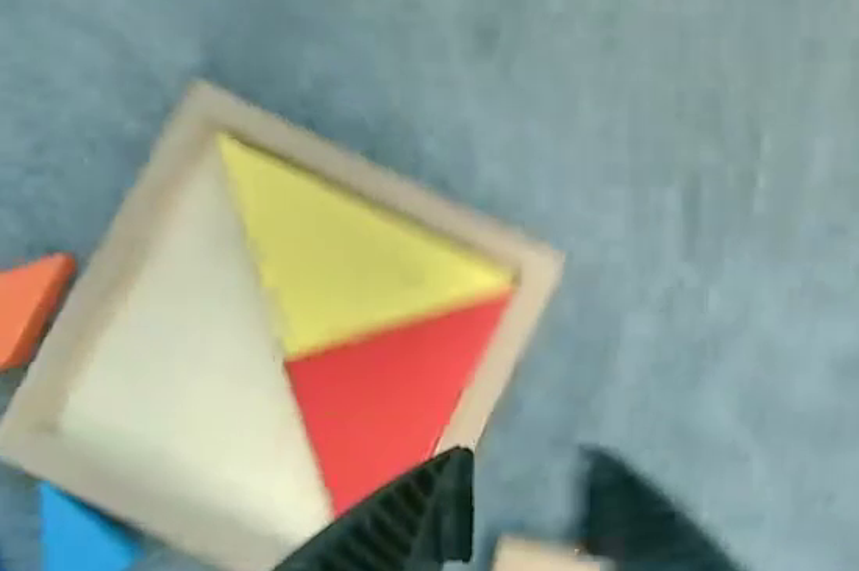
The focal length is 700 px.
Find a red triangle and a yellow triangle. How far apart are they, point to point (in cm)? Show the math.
Red triangle: pixel (380, 395), depth ≈ 19.8 cm
Yellow triangle: pixel (352, 270), depth ≈ 20.3 cm
Gap across the image ≈ 3.7 cm
Depth gap = 20.3 − 19.8 = 0.5 cm
Distance = √(gap across the image² + depth gap²) = √(3.7² + 0.5²) = 3.7 cm
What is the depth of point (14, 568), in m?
0.201
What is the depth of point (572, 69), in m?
0.221
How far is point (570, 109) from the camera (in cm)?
21.9
